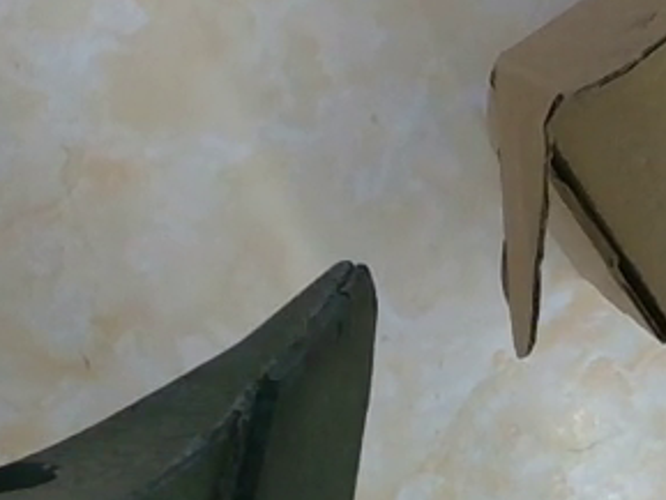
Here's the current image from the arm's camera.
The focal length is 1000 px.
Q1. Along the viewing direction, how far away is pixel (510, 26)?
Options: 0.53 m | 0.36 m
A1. 0.36 m

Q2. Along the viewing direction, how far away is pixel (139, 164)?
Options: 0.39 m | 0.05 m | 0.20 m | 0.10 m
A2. 0.39 m

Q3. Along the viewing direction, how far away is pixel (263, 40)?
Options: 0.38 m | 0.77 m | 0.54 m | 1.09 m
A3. 0.38 m

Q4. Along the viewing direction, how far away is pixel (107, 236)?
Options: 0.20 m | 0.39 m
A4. 0.39 m

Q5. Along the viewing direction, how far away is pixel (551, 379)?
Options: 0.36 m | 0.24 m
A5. 0.36 m

